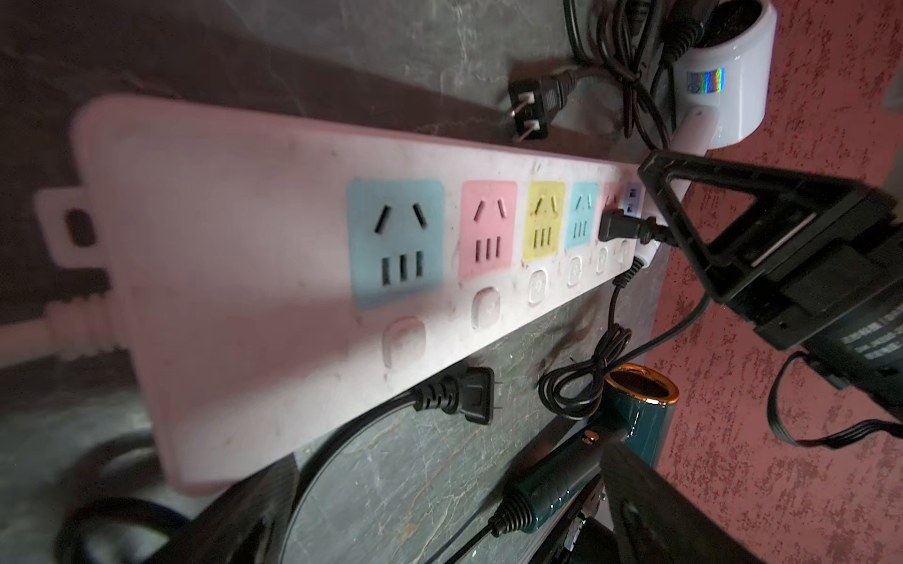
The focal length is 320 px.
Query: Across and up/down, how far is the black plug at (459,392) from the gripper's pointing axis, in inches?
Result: It's 0.2 inches right and 1.3 inches down in the gripper's frame.
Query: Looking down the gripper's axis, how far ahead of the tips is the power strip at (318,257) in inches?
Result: About 0.3 inches along the axis.
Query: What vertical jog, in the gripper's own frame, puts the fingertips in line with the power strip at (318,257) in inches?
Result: 2.3 inches up in the tool frame.
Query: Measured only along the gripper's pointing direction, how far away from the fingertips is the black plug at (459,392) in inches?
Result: Roughly 2.2 inches.
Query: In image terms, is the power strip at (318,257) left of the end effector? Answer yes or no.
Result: Yes
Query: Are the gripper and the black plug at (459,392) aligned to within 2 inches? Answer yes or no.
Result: Yes
